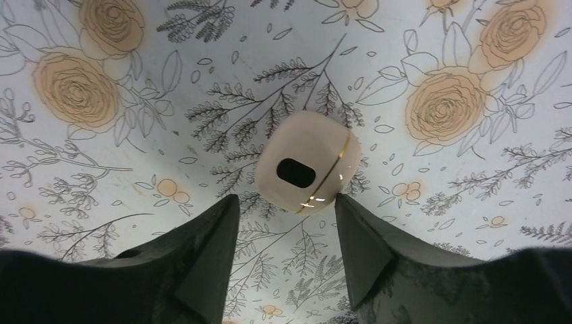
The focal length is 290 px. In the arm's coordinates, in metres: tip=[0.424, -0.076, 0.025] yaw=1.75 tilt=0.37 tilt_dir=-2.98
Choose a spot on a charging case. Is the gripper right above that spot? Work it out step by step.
Charging case: at (308, 162)
Going straight down, the gripper lands at: (287, 201)
Gap right in the picture ≈ 0.009 m
Gap up in the picture ≈ 0.024 m
Picture right, in the arm's axes = (cos(yaw), sin(yaw)) = (cos(1.75), sin(1.75)) = (-0.178, 0.984)
Picture up, in the arm's axes = (-sin(yaw), cos(yaw)) = (-0.984, -0.178)
Move = gap right × picture right + gap up × picture up = 0.009 × (-0.178, 0.984) + 0.024 × (-0.984, -0.178) = (-0.025, 0.005) m
Goal = tip + move = (0.424, -0.076) + (-0.025, 0.005) = (0.399, -0.071) m
Length of the move = √((-0.025)² + 0.005²) = 0.025 m
Lined up (within 0.02 m)? 0.025 ≥ 0.02, so no
